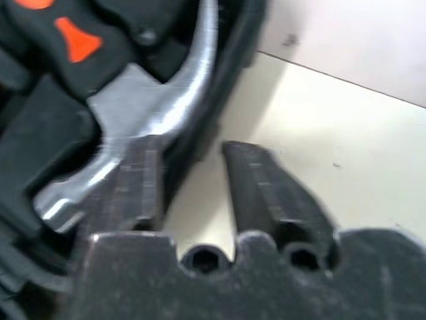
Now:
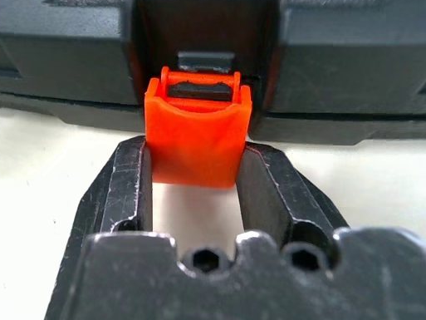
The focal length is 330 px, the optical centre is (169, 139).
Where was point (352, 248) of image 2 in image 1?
on the gripper
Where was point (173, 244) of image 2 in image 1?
on the gripper
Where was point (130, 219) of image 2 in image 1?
on the gripper
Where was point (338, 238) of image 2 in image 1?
on the gripper
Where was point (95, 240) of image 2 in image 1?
on the gripper
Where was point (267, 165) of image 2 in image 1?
on the gripper
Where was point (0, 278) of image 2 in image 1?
out of view
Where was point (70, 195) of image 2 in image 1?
out of view
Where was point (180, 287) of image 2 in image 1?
on the gripper
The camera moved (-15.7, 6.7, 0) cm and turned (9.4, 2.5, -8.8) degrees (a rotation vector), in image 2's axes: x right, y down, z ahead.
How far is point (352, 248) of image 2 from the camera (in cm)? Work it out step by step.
Same point in image 1: it moves with the camera, so can't triangulate
Depth by eye ~ 5.4 cm
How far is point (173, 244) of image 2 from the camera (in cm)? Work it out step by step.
Same point in image 1: it moves with the camera, so can't triangulate
Depth by eye ~ 5.6 cm
